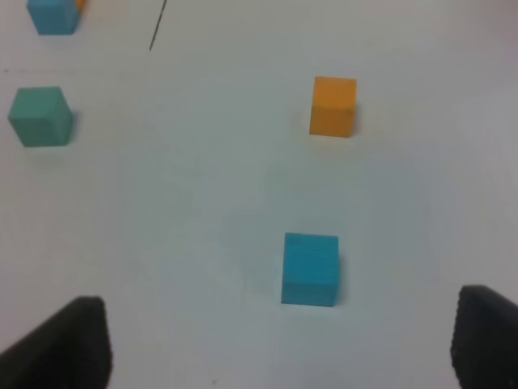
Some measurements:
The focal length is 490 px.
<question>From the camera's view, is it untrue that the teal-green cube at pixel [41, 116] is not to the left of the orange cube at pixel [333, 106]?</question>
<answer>yes</answer>
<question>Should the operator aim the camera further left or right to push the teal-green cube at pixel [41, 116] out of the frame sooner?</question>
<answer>right</answer>
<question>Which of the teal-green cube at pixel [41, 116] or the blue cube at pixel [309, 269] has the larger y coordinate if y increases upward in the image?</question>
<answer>the teal-green cube</answer>
